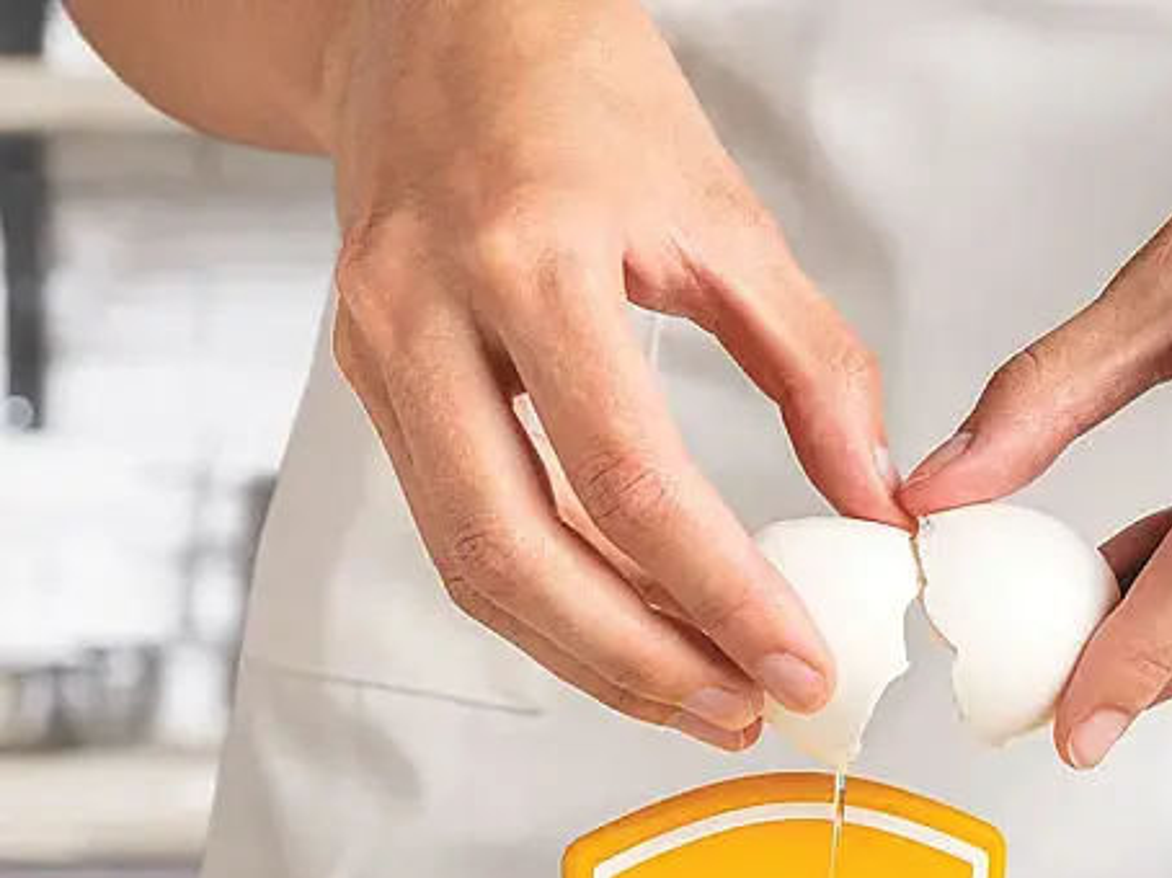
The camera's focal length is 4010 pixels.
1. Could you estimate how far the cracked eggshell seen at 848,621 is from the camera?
70.0 cm
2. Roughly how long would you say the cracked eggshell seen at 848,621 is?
4.4 cm
